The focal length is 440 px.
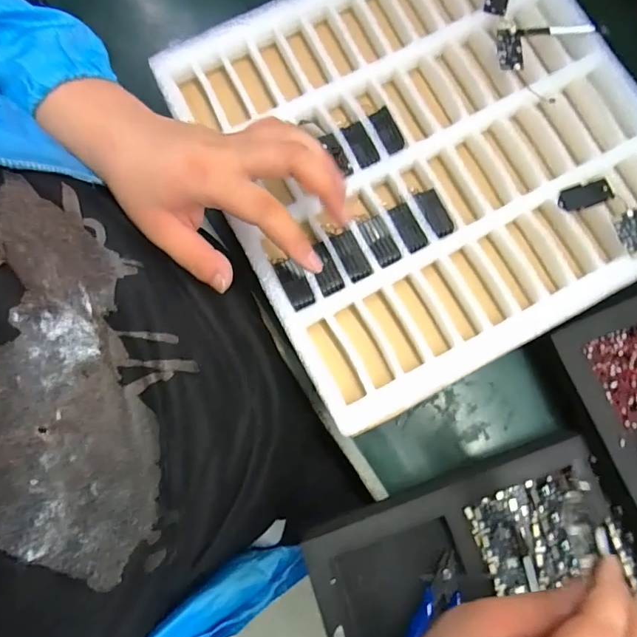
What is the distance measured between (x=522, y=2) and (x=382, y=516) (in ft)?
1.490

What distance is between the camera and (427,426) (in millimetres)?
409

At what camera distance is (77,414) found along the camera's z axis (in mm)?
227

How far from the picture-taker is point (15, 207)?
0.743 ft

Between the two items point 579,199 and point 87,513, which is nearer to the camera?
point 87,513

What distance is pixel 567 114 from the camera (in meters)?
0.338

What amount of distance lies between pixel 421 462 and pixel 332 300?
0.183 metres

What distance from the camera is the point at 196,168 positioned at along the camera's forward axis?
26.7 cm

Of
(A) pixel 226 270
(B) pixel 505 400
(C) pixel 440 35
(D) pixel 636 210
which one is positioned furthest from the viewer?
(B) pixel 505 400

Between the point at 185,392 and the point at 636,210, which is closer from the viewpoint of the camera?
the point at 185,392

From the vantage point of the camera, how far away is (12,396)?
0.202 meters

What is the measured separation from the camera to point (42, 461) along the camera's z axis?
0.678 feet

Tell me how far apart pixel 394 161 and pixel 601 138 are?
0.175 metres

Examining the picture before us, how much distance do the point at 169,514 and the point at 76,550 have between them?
0.058 metres

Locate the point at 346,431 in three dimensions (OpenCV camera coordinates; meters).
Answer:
(0.021, 0.078, 0.315)

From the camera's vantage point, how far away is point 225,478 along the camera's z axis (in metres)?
0.318

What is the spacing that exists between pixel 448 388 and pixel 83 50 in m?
0.388

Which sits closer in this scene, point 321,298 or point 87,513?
point 87,513

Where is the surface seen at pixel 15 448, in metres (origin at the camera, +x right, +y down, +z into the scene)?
(-0.125, 0.054, 0.197)

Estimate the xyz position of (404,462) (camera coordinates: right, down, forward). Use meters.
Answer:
(0.079, 0.131, 0.407)

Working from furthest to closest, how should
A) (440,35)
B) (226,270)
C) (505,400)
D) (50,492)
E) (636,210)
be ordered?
(505,400)
(440,35)
(636,210)
(226,270)
(50,492)

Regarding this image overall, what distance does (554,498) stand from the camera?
374 millimetres

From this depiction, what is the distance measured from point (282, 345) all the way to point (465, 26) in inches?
12.62
